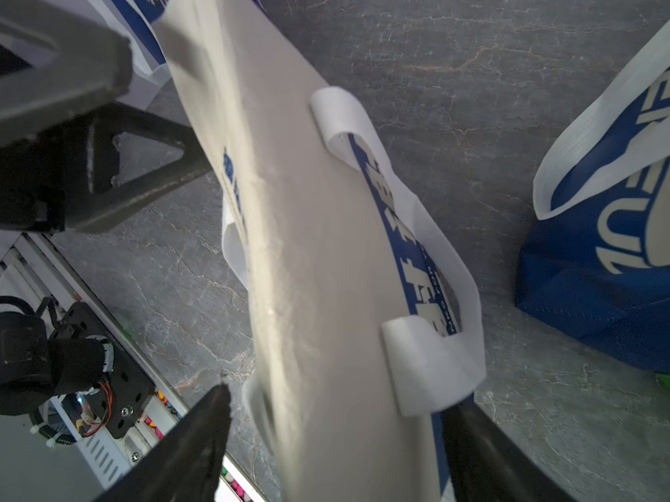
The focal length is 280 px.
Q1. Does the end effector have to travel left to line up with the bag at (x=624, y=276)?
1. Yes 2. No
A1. 2. No

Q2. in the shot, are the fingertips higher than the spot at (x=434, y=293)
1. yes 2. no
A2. 2. no

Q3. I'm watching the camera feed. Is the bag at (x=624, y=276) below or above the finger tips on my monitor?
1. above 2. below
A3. 1. above

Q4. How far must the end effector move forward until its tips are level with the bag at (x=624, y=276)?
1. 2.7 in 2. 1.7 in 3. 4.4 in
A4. 1. 2.7 in

